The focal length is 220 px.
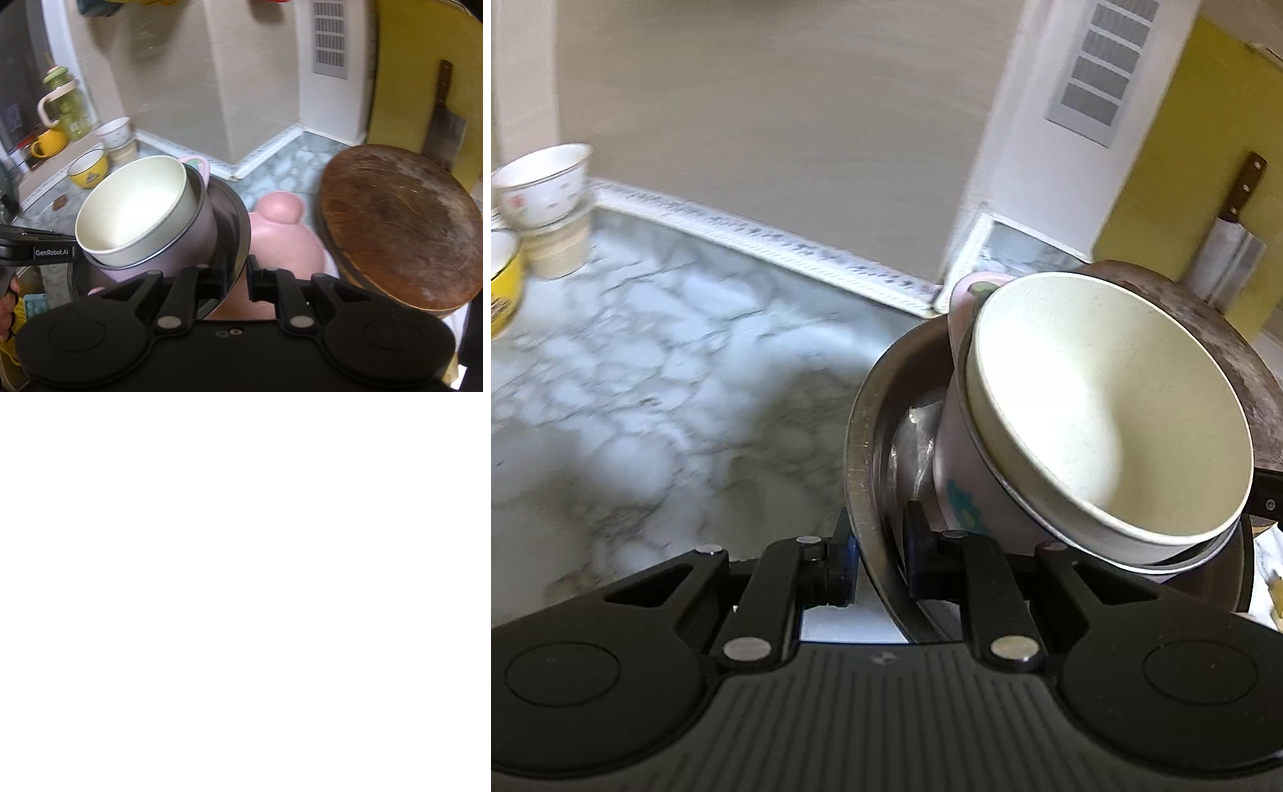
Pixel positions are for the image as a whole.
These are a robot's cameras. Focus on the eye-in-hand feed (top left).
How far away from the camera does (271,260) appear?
30.5cm

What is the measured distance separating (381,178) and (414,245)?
151mm

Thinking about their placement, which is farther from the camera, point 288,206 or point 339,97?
point 339,97

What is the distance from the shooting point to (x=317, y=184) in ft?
1.459

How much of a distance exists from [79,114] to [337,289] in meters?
0.764

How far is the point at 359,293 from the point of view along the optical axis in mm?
70

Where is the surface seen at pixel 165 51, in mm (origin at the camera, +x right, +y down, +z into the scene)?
(-125, -270, 315)

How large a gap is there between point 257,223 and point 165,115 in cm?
32.3

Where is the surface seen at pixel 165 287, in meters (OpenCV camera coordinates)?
(-0.030, 0.035, 0.087)

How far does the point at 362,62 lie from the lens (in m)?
0.318

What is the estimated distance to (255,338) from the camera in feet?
0.169

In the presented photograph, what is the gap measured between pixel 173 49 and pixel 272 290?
0.382 m

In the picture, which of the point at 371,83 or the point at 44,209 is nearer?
the point at 371,83

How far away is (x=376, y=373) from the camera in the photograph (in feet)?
0.104

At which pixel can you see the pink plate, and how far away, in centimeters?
[287, 241], 31.1 centimeters

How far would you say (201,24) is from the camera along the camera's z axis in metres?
0.233

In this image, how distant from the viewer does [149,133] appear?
576 mm

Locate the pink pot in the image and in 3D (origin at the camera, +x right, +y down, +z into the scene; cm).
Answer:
(193, 238), at (-2.7, 2.2, 13.9)

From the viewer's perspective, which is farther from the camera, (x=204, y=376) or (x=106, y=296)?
(x=106, y=296)
